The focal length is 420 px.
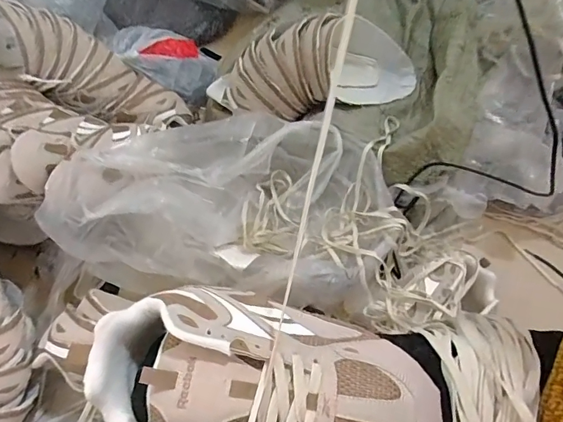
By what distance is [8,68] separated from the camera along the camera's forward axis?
0.766m

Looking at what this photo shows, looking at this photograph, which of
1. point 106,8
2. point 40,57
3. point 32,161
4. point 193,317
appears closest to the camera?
point 193,317

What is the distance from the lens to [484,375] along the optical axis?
328mm

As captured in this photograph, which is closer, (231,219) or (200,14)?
(231,219)

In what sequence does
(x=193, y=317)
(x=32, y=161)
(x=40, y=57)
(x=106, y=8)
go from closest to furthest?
1. (x=193, y=317)
2. (x=32, y=161)
3. (x=40, y=57)
4. (x=106, y=8)

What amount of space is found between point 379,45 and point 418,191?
1.059 ft

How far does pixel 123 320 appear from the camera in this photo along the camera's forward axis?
33.7 centimetres

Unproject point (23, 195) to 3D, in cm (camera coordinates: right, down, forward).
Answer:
(-40.1, -2.4, 65.6)

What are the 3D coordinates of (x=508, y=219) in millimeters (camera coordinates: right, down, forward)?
(442, 16, 821)

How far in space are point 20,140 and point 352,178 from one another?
53.9 cm

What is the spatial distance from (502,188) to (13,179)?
796 mm

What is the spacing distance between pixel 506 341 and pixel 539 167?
494mm

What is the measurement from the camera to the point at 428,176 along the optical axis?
0.753m

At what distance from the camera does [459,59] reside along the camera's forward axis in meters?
0.786

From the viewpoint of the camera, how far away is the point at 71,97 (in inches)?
30.51

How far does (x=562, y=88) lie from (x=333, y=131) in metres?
0.442

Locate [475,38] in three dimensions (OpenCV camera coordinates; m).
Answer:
(0.400, -0.354, 0.868)

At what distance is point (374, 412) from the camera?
29.2cm

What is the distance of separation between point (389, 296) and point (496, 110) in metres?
0.429

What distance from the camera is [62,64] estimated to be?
77.5 cm

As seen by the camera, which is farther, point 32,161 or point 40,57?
point 40,57

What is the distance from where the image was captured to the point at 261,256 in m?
0.692
